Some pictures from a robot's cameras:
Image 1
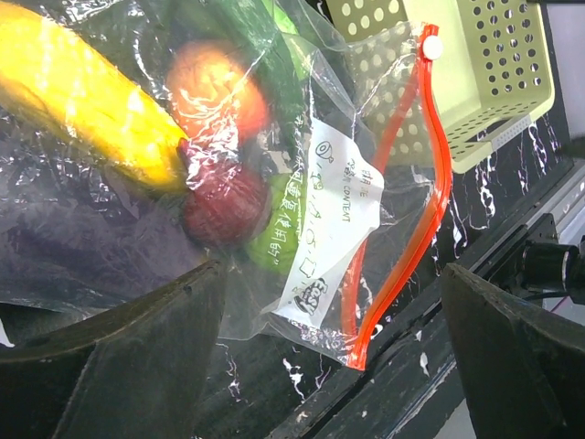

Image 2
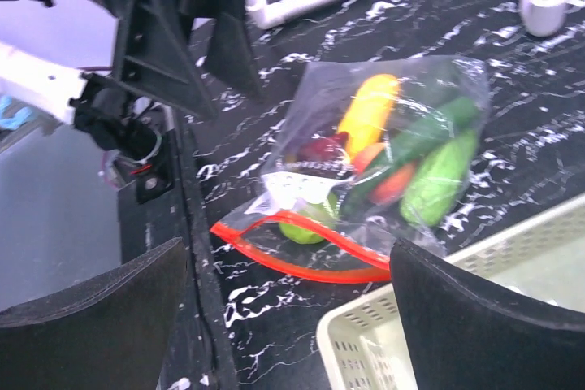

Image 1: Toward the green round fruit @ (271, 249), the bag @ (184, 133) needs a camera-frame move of 0.043 m right, 0.061 m down and 0.012 m forward.
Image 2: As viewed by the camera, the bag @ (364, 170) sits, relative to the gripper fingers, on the right.
